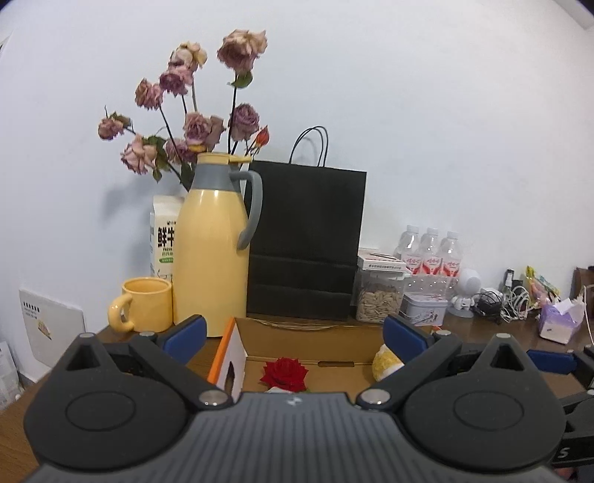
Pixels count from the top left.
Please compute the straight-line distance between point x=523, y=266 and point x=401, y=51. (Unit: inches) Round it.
Roughly 31 inches.
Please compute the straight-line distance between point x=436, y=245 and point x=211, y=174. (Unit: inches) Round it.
Roughly 23 inches.
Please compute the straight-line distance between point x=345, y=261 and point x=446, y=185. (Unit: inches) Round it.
Roughly 15 inches.
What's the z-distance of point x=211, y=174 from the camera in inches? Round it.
Roughly 17 inches.
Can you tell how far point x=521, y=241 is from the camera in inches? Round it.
Roughly 27 inches.
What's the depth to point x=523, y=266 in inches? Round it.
Roughly 28 inches.
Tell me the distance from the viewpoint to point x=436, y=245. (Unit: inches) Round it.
Roughly 27 inches.
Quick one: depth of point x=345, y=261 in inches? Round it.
Roughly 23 inches.
